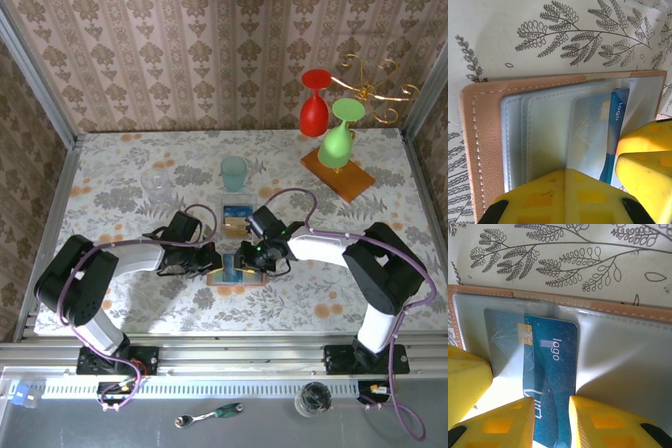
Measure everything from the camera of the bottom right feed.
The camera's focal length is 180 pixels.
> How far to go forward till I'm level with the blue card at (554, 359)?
The fingertips would draw even with the blue card at (554, 359) after a forward move of 0.9 centimeters.
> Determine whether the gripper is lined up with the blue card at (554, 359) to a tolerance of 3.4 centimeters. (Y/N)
Y
